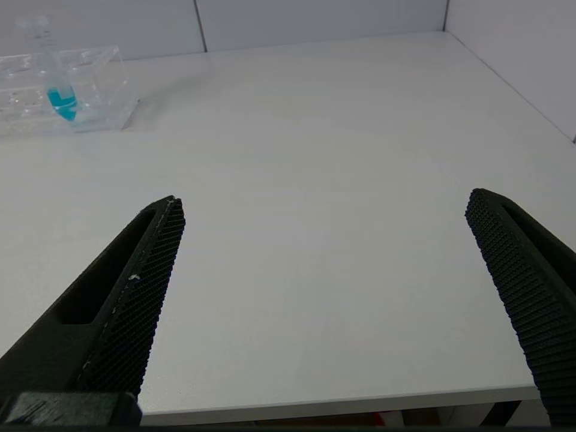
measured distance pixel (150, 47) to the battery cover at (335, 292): battery cover not found
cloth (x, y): not in this picture
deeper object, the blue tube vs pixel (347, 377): the blue tube
